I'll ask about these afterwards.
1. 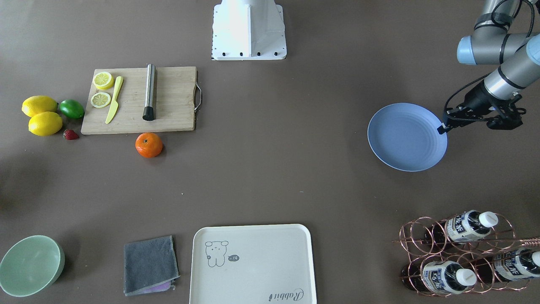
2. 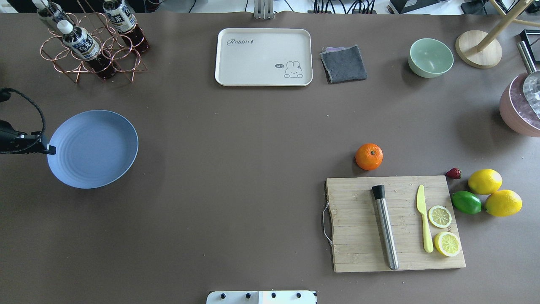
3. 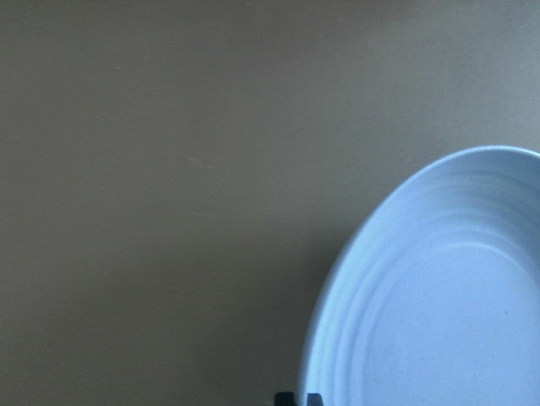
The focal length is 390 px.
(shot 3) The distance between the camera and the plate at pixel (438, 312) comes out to 20.2 cm.
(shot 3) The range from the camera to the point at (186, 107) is 20.4 cm.
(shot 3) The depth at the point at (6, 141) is 18.7 cm.
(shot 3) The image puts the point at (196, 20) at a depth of 20.9 cm.
